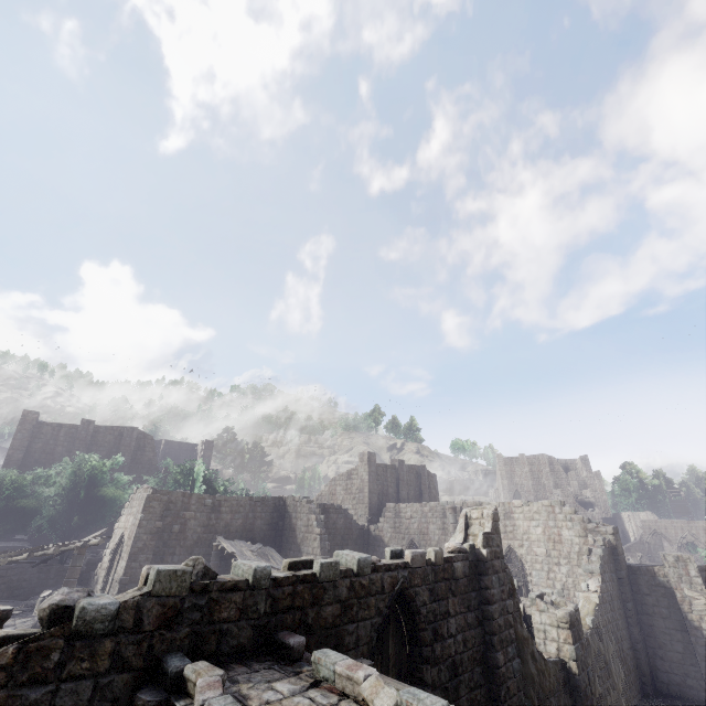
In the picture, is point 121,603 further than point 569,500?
No

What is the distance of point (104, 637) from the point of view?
4.58 m

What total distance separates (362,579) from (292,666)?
2.53 m

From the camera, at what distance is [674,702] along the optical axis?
17141 mm

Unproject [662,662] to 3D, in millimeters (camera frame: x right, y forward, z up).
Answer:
(16107, 18375, -16107)

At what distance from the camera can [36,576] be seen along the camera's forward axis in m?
24.4

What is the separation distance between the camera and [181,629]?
5160 mm

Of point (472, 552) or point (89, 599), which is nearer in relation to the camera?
point (89, 599)

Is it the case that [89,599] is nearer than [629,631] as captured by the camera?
Yes

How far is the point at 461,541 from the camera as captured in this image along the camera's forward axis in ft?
39.1

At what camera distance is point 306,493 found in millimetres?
79438

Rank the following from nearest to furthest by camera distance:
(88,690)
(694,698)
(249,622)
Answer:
(88,690) < (249,622) < (694,698)

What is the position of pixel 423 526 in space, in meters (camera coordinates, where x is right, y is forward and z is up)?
(5.82, 29.31, -14.43)

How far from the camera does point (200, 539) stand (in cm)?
2342

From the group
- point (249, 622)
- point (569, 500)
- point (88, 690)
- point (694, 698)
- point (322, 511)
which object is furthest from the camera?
point (569, 500)

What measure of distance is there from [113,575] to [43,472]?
13500mm

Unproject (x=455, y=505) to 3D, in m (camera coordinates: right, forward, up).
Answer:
(7.91, 27.36, -11.84)

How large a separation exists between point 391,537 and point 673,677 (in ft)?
60.8

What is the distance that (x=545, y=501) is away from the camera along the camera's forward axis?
2348 centimetres

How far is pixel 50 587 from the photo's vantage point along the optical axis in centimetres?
2469

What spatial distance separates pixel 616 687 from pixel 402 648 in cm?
1424

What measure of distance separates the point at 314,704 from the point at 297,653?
1473 mm

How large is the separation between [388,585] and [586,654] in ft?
37.3
